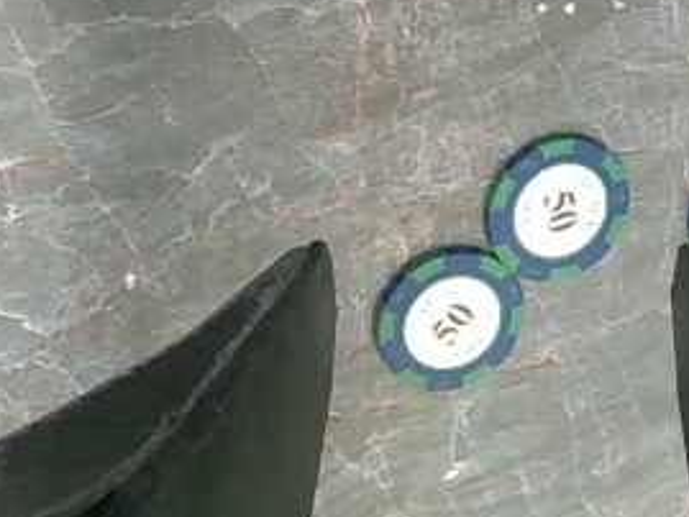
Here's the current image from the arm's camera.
If I'm looking through this camera, how far away is the surface at 139,336?
=> 274 millimeters.
depth from camera for the surface at 165,198
=> 260 millimeters.
whether the surface at 106,505 is farther from the viewer than the surface at 662,200
True or false?
=> False.
How do the surface at 275,290 and the surface at 119,98 compare, which is closer to the camera?
=> The surface at 275,290.
Give me the range from the camera to the surface at 505,121.
=> 273 millimeters.
How far is the surface at 165,198 from the surface at 662,200?
=> 131 millimeters.
